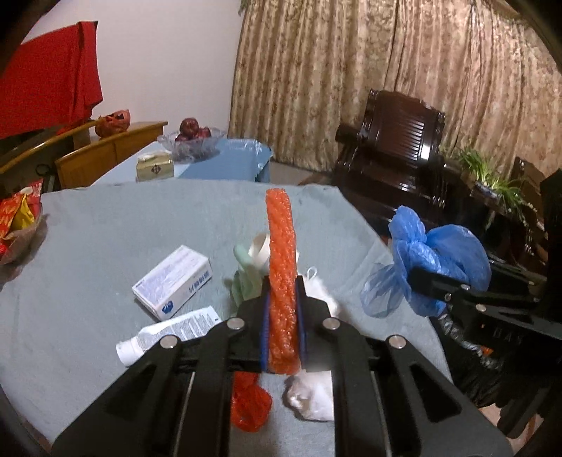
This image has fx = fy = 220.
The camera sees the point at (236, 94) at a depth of 2.18 m.
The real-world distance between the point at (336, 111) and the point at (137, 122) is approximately 1.82 m.
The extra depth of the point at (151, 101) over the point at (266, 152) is 0.30 m.
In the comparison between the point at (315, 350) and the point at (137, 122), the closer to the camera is the point at (315, 350).
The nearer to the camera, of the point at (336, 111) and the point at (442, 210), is the point at (442, 210).
